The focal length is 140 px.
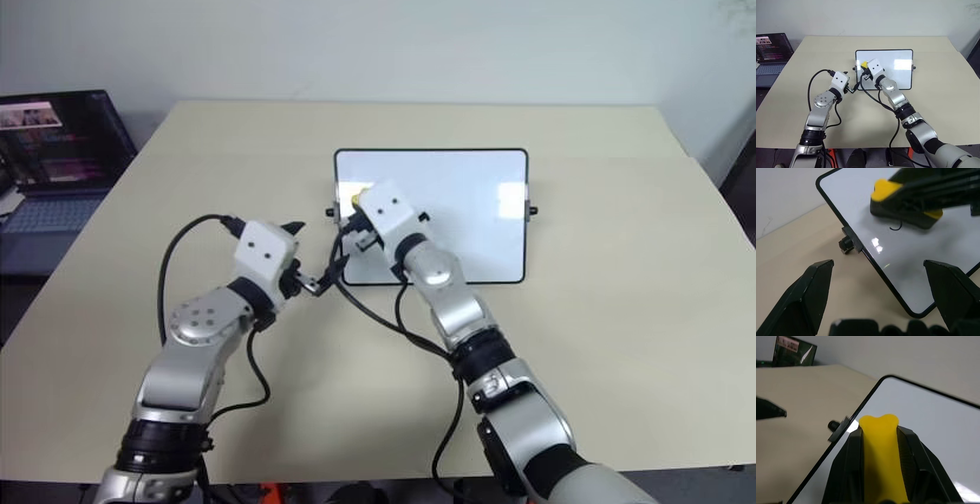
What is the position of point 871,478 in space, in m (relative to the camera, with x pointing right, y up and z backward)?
(0.004, -0.039, -0.092)

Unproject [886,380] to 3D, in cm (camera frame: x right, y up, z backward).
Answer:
(2.4, 4.9, -16.9)

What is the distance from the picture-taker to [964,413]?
12.9 cm

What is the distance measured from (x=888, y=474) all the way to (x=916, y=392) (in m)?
0.10

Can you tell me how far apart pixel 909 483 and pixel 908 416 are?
0.08 metres

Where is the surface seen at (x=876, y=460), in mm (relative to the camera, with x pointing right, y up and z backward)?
(7, -27, -92)

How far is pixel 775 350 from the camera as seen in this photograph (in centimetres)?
75.0

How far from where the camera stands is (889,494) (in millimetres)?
84

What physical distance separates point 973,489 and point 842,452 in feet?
0.35

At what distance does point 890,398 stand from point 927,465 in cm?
10.5

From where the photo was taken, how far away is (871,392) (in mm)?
160

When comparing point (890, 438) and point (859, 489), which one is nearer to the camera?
point (859, 489)

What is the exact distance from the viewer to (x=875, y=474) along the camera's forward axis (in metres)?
0.09

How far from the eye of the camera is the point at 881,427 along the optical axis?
10.1 cm

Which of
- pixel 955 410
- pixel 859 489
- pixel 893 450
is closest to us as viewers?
pixel 859 489

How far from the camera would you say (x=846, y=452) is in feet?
0.23

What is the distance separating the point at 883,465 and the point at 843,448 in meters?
0.03

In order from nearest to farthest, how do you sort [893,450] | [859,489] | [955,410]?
[859,489], [893,450], [955,410]

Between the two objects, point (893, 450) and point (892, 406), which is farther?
point (892, 406)

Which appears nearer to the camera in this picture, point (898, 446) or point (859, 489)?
point (859, 489)

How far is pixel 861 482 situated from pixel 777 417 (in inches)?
4.40

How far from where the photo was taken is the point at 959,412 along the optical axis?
0.427 ft

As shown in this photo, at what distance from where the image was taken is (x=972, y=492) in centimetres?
10.5
